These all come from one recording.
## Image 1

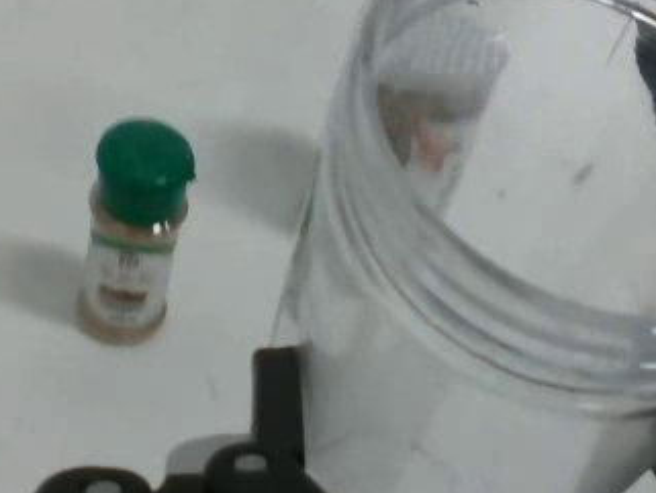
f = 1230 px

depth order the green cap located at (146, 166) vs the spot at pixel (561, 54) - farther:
The green cap located at (146, 166)
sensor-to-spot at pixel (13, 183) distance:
55.7 cm
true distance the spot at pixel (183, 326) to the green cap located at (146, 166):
10.4 cm
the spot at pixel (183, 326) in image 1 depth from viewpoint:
52.6 cm
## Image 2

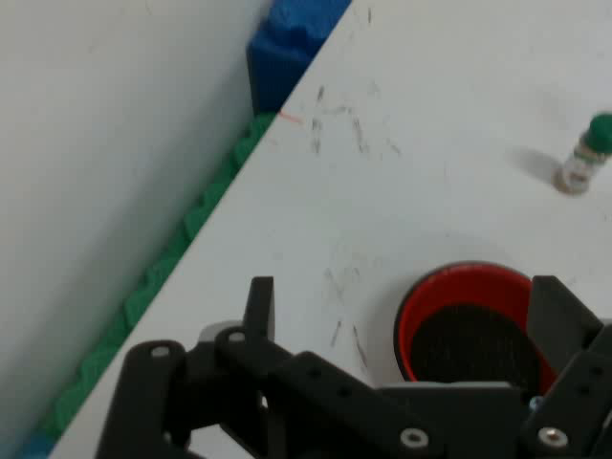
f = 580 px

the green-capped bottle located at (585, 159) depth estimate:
58.8 cm
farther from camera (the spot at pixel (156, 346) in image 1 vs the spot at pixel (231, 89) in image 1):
The spot at pixel (231, 89) in image 1
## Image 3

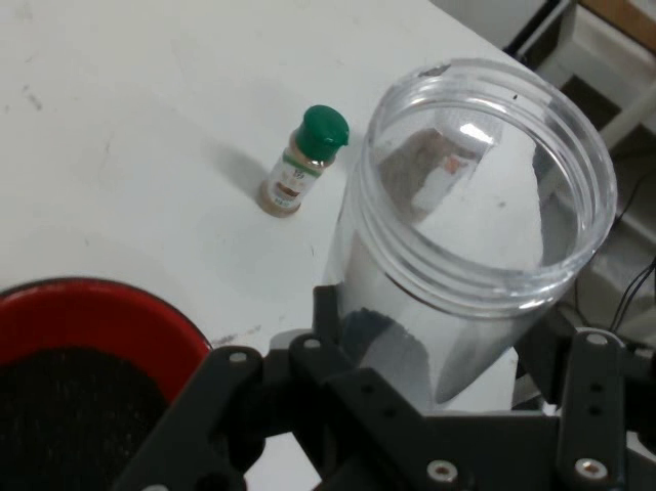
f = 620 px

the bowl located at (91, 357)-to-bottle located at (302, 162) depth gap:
9.1 cm
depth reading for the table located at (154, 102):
51.5 cm
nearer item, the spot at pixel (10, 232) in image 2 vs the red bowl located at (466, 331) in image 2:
The red bowl located at (466, 331) in image 2
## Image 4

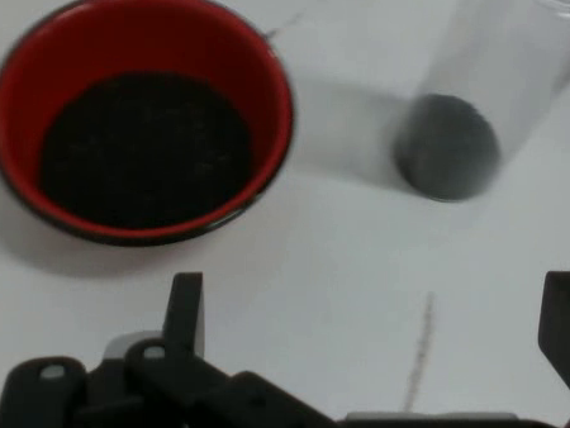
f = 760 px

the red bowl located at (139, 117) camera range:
41.5 cm
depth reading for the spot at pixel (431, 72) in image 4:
39.3 cm
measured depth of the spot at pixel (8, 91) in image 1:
59.3 cm
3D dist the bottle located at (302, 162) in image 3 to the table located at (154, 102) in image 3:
15.0 cm
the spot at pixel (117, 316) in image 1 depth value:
49.6 cm
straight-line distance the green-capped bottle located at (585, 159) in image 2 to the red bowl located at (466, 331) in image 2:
21.9 cm
